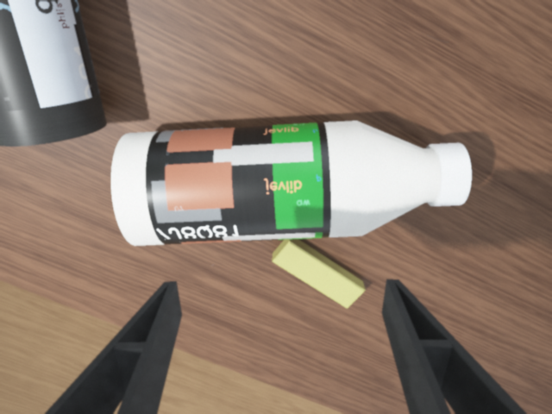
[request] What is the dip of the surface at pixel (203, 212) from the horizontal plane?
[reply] 2 deg
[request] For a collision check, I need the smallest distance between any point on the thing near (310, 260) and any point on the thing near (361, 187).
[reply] 2 cm
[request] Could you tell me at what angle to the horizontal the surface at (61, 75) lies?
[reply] 53 deg
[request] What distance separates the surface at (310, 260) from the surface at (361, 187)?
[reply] 8 cm
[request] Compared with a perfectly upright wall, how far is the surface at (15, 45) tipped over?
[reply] 70 deg
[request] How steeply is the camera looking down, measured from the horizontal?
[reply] 65 deg
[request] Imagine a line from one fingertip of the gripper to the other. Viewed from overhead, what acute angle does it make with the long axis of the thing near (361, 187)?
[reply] 3 deg
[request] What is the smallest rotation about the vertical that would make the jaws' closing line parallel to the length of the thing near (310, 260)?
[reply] 37 deg
